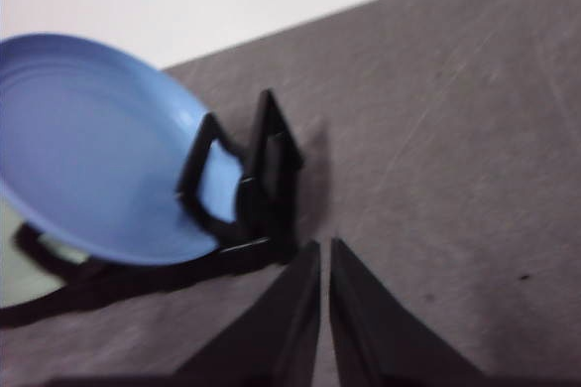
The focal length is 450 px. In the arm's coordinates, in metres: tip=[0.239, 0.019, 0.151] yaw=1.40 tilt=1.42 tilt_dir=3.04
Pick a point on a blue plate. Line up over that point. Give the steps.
Blue plate: at (93, 150)
Spot straight below the gripper: below the picture
Offset right in the picture: about -0.187 m
Offset up in the picture: about 0.187 m
Picture right, in the arm's axes = (cos(yaw), sin(yaw)) = (cos(1.40), sin(1.40)) = (0.170, 0.985)
Picture up, in the arm's axes = (-sin(yaw), cos(yaw)) = (-0.985, 0.170)
Move = offset right * picture right + offset up * picture up = -0.187 * (0.170, 0.985) + 0.187 * (-0.985, 0.170) = (-0.216, -0.152) m
New position = tip + move = (0.239, 0.019) + (-0.216, -0.152) = (0.023, -0.133) m
Length of the move = sqrt((-0.216)^2 + (-0.152)^2) = 0.264 m
Lined up before moving (within 0.02 m)? 0.264 >= 0.02, so no
